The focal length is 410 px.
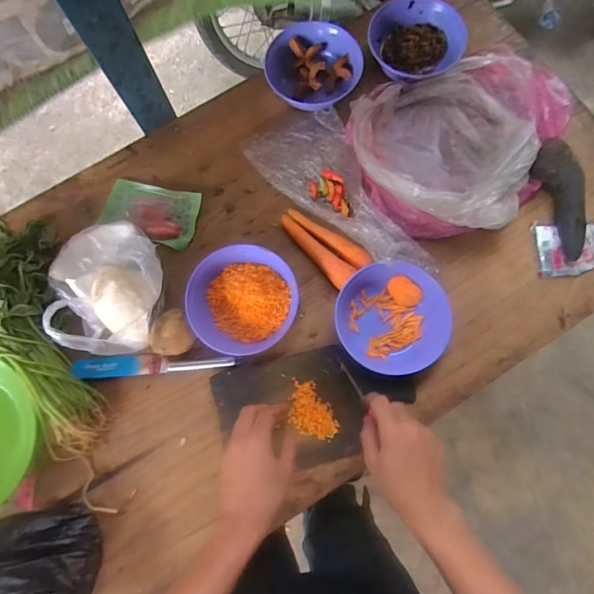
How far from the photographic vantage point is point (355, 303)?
0.586 metres

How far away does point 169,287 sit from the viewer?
24.12 inches

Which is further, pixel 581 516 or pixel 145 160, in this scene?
pixel 581 516

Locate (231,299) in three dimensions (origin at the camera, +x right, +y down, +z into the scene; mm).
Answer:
(-91, 3, 572)

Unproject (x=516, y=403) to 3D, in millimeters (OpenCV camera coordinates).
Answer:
(740, 361, 1394)

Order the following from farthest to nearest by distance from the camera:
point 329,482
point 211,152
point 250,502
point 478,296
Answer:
point 211,152
point 478,296
point 329,482
point 250,502

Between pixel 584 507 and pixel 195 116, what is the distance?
5.527ft

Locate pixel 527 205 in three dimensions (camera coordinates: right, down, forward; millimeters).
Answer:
(355, -141, 637)

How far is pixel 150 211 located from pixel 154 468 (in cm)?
36.6

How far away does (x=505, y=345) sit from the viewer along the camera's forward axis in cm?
58.1

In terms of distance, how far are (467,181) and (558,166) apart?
0.137 metres

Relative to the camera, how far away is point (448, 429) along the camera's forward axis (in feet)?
4.534

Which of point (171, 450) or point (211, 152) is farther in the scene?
point (211, 152)

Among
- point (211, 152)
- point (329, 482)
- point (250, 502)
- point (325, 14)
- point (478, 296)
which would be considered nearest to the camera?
point (250, 502)

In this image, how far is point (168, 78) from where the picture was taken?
1.873 m

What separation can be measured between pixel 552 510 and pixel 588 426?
314mm

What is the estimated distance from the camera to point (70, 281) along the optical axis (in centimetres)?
56.4

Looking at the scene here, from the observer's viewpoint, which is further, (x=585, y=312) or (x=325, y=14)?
(x=325, y=14)

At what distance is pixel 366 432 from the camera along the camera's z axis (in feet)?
1.592

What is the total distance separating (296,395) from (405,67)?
577 mm

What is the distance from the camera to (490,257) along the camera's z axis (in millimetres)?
618

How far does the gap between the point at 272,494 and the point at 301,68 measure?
25.81 inches

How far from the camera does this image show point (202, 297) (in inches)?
22.40
